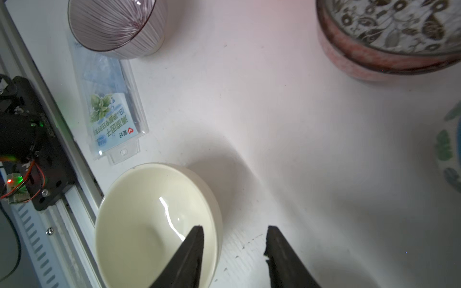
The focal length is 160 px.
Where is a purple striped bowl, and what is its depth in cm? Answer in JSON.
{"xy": [119, 28], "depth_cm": 21.2}
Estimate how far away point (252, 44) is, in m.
0.192
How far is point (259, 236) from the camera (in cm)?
17.4
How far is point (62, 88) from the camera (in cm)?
25.0
